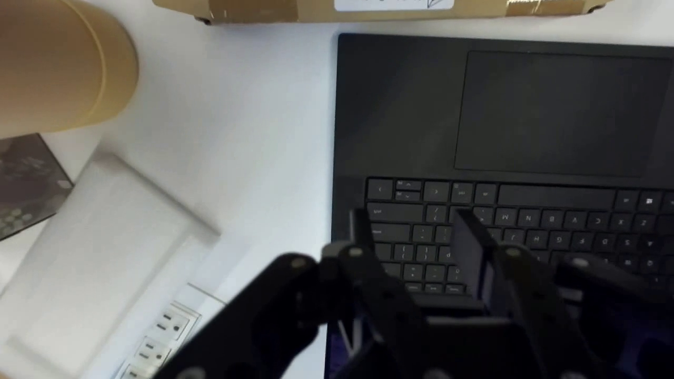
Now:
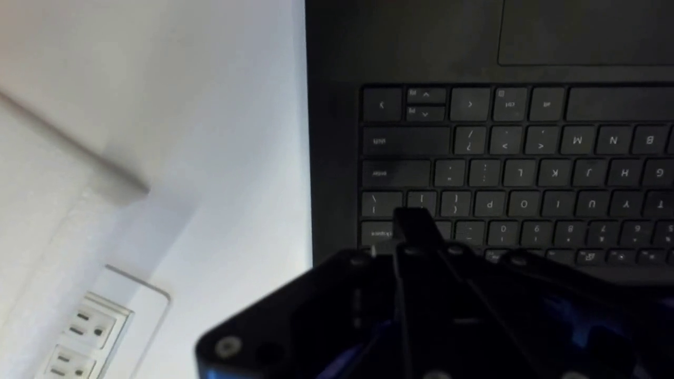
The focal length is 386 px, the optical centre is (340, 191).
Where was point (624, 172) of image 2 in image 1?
[536, 238]
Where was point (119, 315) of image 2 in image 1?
[192, 317]
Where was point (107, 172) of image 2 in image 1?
[197, 222]
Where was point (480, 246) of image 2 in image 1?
[442, 281]
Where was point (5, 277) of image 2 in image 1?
[123, 288]
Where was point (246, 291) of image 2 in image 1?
hidden
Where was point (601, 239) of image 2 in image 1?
hidden
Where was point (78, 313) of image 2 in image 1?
[164, 315]
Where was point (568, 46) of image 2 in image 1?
[499, 159]
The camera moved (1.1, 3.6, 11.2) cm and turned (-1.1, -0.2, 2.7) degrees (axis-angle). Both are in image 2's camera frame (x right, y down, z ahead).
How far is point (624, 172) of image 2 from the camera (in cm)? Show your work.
In image 1: (536, 238)
Lens distortion: small
With the camera's turn undone = (536, 238) rotated by (1.1, 0.2, -2.7) degrees = (539, 221)
Disparity in x = 539 - 624 = -85 px
Pixels from centre = 539 - 340 = 199 px
Depth = (focal length · move right - pixels from centre · move ahead) / disparity = (386 · 1.1 - 199 · 11.2) / (-85) = (424.6 - 2228.8) / (-85) = -1804.2 / (-85) = 21.2 cm
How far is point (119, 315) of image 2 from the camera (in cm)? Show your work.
In image 1: (192, 317)
Lens distortion: small
With the camera's turn undone = (192, 317) rotated by (1.1, 0.2, -2.7) degrees = (200, 315)
Disparity in x = 200 - 119 = 81 px
Pixels from centre = 200 - 340 = -140 px
Depth = (focal length · move right - pixels from centre · move ahead) / disparity = (386 · 1.1 - (-140) · 11.2) / 81 = (424.6 - (-1568)) / 81 = 1992.6 / 81 = 24.6 cm
